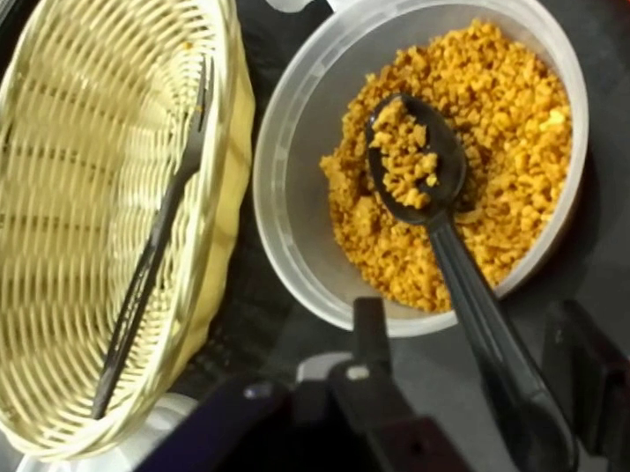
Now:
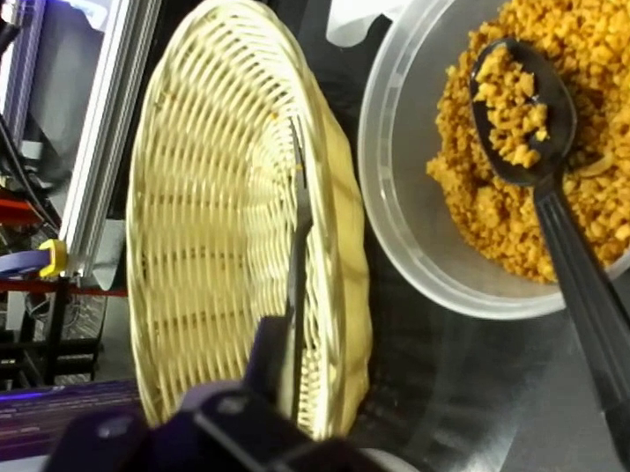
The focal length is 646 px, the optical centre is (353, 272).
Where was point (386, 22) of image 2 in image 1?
[325, 8]
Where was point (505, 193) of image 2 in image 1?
[383, 209]
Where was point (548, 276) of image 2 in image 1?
[397, 295]
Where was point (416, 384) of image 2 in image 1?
[251, 352]
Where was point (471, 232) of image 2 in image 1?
[343, 232]
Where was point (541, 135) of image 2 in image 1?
[431, 180]
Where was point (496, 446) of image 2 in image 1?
hidden
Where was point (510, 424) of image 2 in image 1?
hidden
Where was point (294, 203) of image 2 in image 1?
[183, 143]
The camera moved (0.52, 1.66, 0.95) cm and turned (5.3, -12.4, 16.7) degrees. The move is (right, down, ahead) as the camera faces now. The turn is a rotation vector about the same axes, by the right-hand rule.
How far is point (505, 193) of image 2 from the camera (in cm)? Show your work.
In image 1: (383, 209)
Lens distortion: small
Corrected for the turn = (383, 209) rotated by (-5.3, 12.4, -16.7) degrees = (513, 241)
Disparity in y = 241 - 193 = 48 px
Pixels from centre = 241 - 272 = -31 px
Depth = (focal length * move down - pixels from centre * move ahead) / disparity = (646 * 1.66 - (-31) * 0.95) / 48 = (1072.36 - (-29.45)) / 48 = 1101.81 / 48 = 23.0 cm
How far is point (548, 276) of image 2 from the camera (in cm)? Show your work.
In image 1: (397, 295)
Lens distortion: small
Corrected for the turn = (397, 295) rotated by (-5.3, 12.4, -16.7) degrees = (555, 321)
Disparity in y = 321 - 276 = 45 px
Pixels from centre = 321 - 272 = 49 px
Depth = (focal length * move down - pixels from centre * move ahead) / disparity = (646 * 1.66 - 49 * 0.95) / 45 = (1072.36 - 46.55) / 45 = 1025.81 / 45 = 22.8 cm
